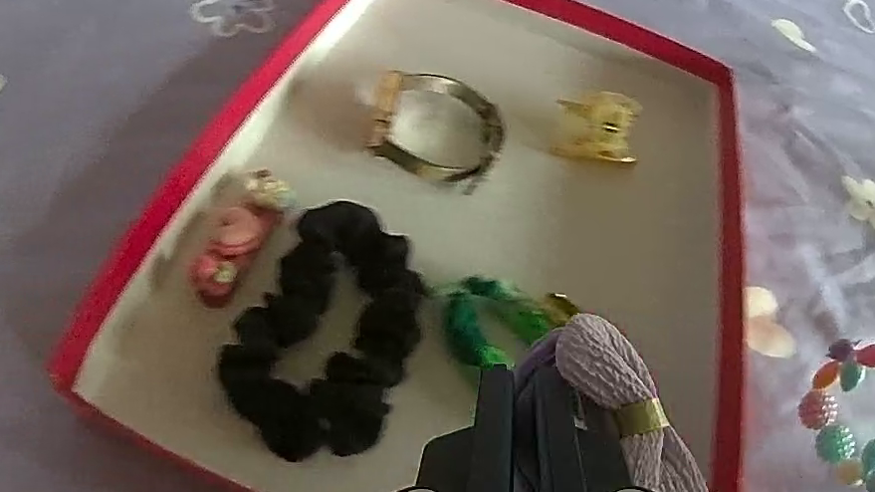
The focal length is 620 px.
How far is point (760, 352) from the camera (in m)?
0.24
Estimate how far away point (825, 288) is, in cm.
28.2
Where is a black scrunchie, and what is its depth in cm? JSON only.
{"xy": [339, 411], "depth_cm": 17.3}
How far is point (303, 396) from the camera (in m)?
0.17
